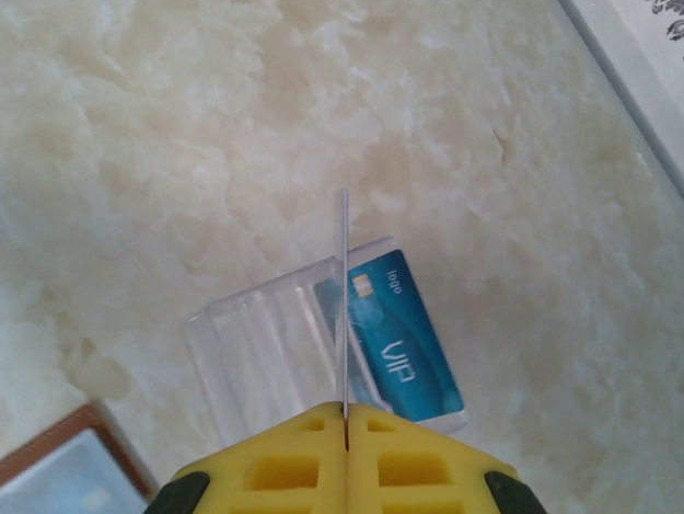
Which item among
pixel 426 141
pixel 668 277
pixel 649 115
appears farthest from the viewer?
pixel 649 115

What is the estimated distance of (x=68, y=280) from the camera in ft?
0.79

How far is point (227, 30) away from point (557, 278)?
0.29 metres

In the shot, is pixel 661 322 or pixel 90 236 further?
pixel 661 322

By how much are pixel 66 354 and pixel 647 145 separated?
45.5 cm

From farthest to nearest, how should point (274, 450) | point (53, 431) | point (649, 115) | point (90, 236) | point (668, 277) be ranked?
point (649, 115), point (668, 277), point (90, 236), point (53, 431), point (274, 450)

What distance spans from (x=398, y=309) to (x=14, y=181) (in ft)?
0.75

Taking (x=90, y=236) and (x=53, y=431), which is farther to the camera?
(x=90, y=236)

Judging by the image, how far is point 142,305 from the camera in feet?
0.81

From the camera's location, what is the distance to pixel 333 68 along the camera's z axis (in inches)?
12.07

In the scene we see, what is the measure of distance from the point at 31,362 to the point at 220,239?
0.12 meters

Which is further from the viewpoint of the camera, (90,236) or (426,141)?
(426,141)

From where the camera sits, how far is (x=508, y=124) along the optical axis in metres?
0.33

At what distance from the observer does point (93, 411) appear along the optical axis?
9.04 inches

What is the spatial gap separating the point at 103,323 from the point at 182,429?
2.92 inches

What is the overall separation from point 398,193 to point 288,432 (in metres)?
0.24

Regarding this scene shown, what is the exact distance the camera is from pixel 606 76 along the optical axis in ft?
1.21

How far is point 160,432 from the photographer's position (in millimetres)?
236

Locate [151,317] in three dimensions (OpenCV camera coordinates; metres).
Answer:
(-0.110, 0.035, 0.247)

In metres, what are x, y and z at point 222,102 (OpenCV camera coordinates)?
(-0.078, -0.101, 0.283)

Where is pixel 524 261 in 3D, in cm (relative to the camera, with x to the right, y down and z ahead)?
(13.1, 0.3, 30.9)

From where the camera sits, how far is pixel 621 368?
30.8 centimetres

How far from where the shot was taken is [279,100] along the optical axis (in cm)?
29.2
